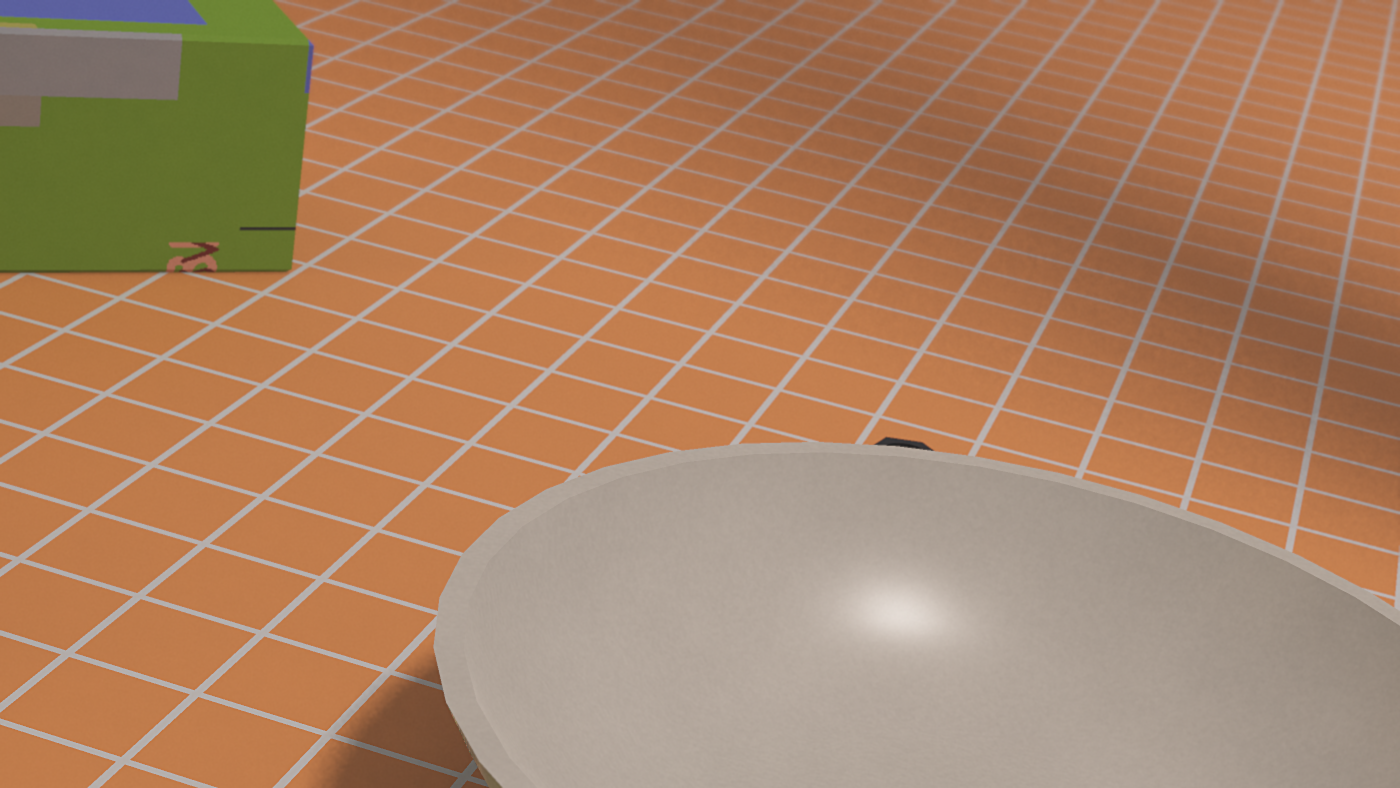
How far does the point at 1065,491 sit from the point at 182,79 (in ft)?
0.52

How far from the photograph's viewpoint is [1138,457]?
0.39 meters

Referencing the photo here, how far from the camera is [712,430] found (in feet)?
1.21

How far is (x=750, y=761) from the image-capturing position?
27.4 cm

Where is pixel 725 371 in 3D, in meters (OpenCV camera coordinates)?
(0.004, -0.004, 0.392)

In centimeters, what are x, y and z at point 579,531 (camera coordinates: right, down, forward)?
(-1.4, 1.6, 27.7)

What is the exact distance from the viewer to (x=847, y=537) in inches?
11.78

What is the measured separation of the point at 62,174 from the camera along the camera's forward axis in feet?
1.24

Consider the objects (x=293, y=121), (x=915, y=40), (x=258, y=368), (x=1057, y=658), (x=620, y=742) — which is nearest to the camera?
(x=620, y=742)

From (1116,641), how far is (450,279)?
15.5 cm

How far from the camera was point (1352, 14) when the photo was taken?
73.6 cm

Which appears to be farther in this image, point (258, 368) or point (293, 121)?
point (293, 121)

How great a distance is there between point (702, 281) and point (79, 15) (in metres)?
0.12

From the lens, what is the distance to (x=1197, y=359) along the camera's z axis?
1.418ft

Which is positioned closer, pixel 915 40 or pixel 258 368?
pixel 258 368

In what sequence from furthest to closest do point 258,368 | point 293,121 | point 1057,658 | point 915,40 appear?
1. point 915,40
2. point 293,121
3. point 258,368
4. point 1057,658

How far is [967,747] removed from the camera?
11.21 inches

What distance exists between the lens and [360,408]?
356mm

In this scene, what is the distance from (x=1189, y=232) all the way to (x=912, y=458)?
0.22 m

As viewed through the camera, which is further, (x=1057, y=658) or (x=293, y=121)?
(x=293, y=121)

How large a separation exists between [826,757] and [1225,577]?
0.06 meters

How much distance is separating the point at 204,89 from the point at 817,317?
0.365ft

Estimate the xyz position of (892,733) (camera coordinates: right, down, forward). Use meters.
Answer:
(0.023, 0.040, 0.285)
